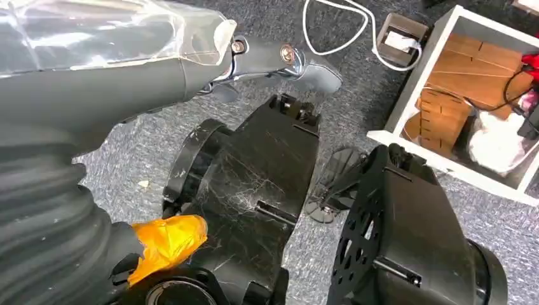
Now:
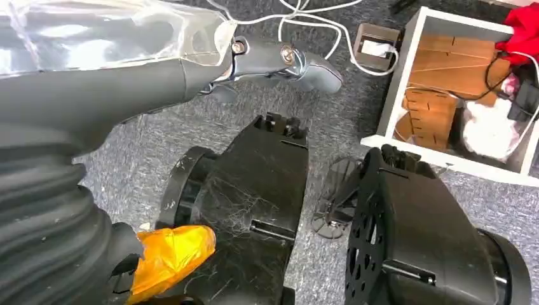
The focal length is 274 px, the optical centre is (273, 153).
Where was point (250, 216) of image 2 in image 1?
[256, 196]
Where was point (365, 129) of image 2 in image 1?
[373, 122]
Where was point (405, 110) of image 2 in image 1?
[417, 110]
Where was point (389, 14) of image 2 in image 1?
[421, 7]
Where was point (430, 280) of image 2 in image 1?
[416, 281]
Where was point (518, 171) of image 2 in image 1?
[515, 187]
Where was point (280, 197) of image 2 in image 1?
[287, 182]
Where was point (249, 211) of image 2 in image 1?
[256, 192]
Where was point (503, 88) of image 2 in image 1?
[520, 102]
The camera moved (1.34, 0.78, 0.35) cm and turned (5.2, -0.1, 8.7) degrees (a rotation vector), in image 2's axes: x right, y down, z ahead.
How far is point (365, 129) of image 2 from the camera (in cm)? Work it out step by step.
Same point in image 1: (373, 122)
Lens distortion: small
With the camera's turn undone = (373, 122) rotated by (-5.2, 0.1, -8.7) degrees = (369, 132)
Disparity in x = 369 - 365 = 4 px, too small to triangulate
Depth ~ 71.7 cm
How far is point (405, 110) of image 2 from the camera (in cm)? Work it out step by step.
Same point in image 1: (417, 110)
Lens distortion: small
With the camera's turn undone = (417, 110) rotated by (-5.2, 0.1, -8.7) degrees = (409, 114)
Disparity in x = 409 - 405 = 4 px, too small to triangulate
Depth ~ 66.8 cm
